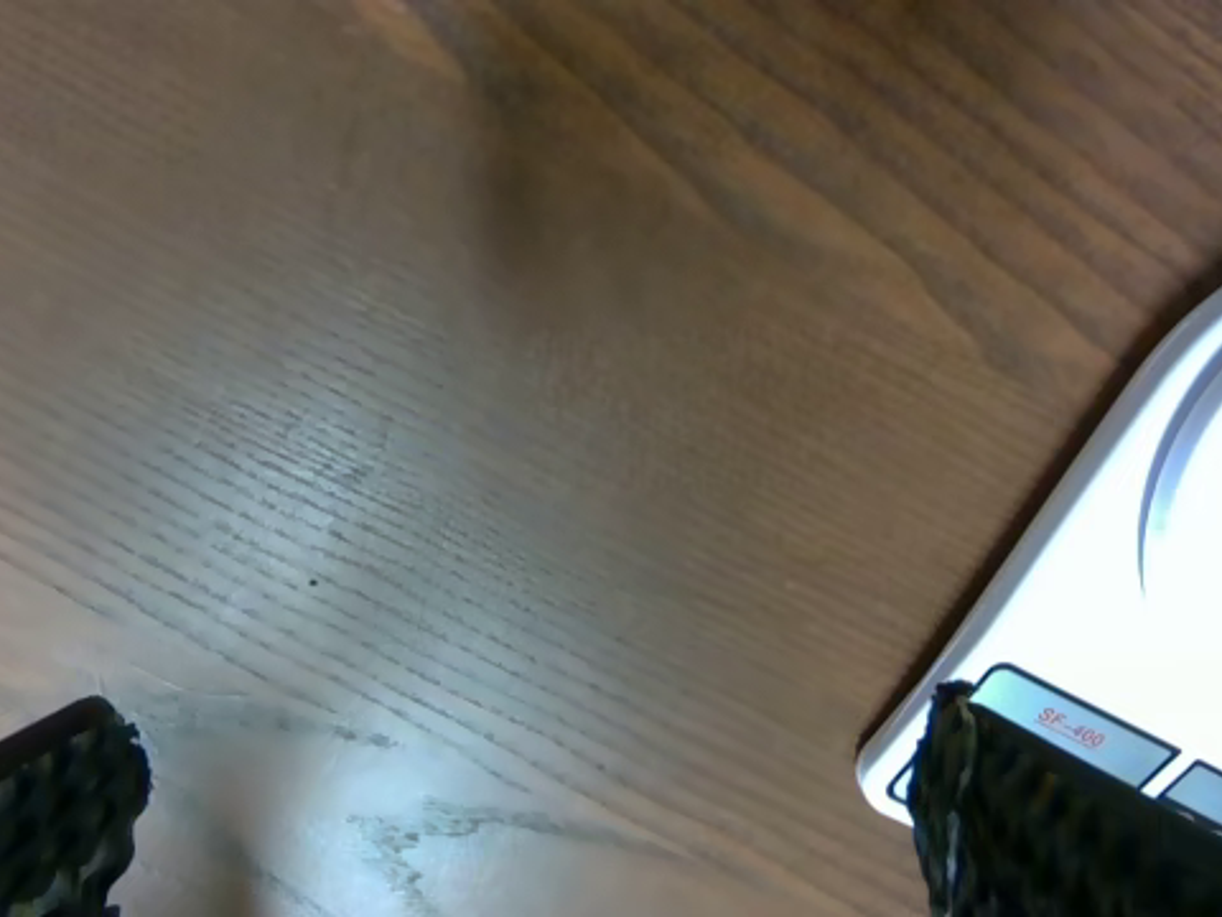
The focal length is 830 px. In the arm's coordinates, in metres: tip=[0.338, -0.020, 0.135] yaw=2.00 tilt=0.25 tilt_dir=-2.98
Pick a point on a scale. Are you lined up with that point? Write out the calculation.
Scale: pixel (1111, 648)
Where the gripper would land: (494, 470)
Offset right in the picture ≈ 0.173 m
Offset up in the picture ≈ -0.046 m
Picture right, in the arm's axes = (cos(yaw), sin(yaw)) = (cos(2.00), sin(2.00)) = (-0.416, 0.909)
Picture up, in the arm's axes = (-sin(yaw), cos(yaw)) = (-0.909, -0.416)
Move = offset right × picture right + offset up × picture up = 0.173 × (-0.416, 0.909) + (-0.046) × (-0.909, -0.416) = (-0.030, 0.176) m
Goal = tip + move = (0.338, -0.020) + (-0.030, 0.176) = (0.308, 0.156) m
Length of the move = √((-0.030)² + 0.176²) = 0.179 m
Lined up (within 0.02 m)? 0.179 ≥ 0.02, so no
